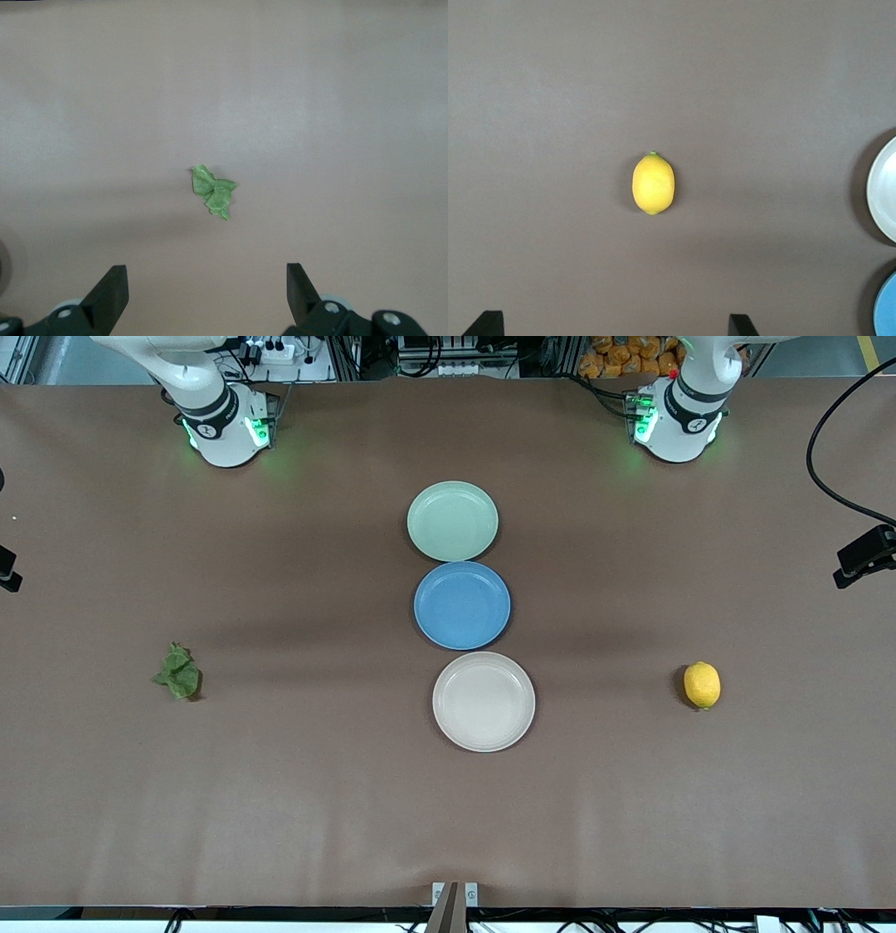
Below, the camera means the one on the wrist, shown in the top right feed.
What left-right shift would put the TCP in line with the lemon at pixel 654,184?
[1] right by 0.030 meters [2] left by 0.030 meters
1
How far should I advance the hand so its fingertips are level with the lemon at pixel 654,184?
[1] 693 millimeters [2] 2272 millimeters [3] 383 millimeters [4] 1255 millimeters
3
